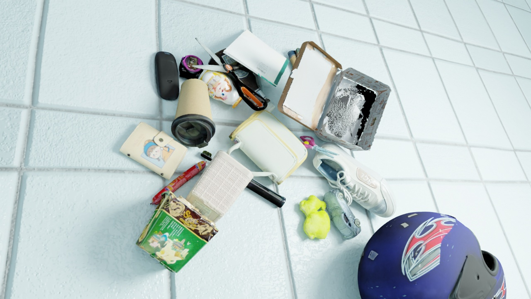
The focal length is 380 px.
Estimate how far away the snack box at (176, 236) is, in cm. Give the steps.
Edge pixels: (161, 194), (214, 235)
Real size parallel to the image plane ~ 12.0 cm
Size in pixels = sqrt((214 - 161)**2 + (235 - 194)**2) = 67 px
Depth = focal length * real size / size in pixels = 380 * 12.0 / 67 = 68.1 cm
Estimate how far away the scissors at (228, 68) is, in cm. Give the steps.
Edge pixels: (195, 38), (266, 107)
Real size parallel to the image plane ~ 23.3 cm
Size in pixels = sqrt((266 - 195)**2 + (107 - 38)**2) = 99 px
Depth = focal length * real size / size in pixels = 380 * 23.3 / 99 = 89.4 cm
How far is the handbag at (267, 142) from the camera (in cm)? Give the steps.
Edge pixels: (240, 124), (292, 173)
Real size parallel to the image plane ~ 16.2 cm
Size in pixels = sqrt((292 - 240)**2 + (173 - 124)**2) = 71 px
Depth = focal length * real size / size in pixels = 380 * 16.2 / 71 = 86.7 cm
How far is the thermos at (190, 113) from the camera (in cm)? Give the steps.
Edge pixels: (202, 81), (187, 146)
Real size parallel to the image plane ~ 14.5 cm
Size in pixels = sqrt((202 - 187)**2 + (146 - 81)**2) = 67 px
Depth = focal length * real size / size in pixels = 380 * 14.5 / 67 = 82.2 cm
